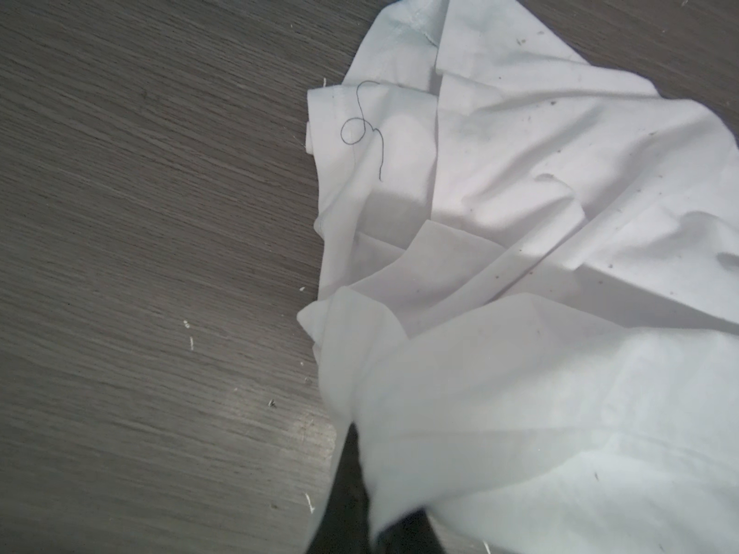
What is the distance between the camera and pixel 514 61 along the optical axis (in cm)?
19.1

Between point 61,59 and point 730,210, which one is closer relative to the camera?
point 61,59

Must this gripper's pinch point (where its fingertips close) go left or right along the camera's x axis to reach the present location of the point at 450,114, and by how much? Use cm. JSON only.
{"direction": "right", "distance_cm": 5.0}

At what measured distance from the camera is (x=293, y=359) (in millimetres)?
187

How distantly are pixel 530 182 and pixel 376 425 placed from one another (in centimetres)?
16.1

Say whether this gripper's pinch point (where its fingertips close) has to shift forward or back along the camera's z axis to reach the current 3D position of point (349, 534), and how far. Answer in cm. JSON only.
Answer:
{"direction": "back", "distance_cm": 3.7}

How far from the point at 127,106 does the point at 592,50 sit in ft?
0.993

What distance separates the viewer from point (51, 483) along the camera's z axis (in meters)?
0.172

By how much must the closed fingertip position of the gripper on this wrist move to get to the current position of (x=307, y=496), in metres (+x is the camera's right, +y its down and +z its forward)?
(-0.035, 0.074, 0.092)

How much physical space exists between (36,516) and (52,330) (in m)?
0.094

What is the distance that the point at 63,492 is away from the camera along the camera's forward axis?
0.566 ft

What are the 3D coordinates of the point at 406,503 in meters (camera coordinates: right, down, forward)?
(0.008, 0.043, 0.065)

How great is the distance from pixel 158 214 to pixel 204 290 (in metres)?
0.049

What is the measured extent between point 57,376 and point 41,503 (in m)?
0.064

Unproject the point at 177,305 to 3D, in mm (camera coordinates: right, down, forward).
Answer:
(-112, 15, 180)

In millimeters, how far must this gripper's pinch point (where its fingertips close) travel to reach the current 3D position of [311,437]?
107

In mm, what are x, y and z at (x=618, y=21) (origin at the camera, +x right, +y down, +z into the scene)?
(176, -170, 215)

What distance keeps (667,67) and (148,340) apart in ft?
1.265

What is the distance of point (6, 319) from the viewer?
0.557ft

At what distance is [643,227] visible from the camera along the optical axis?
0.183 m

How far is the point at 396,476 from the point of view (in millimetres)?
71

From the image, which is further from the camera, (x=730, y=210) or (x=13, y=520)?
(x=730, y=210)

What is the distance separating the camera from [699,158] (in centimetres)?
18.9

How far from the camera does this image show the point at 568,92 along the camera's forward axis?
0.197 metres
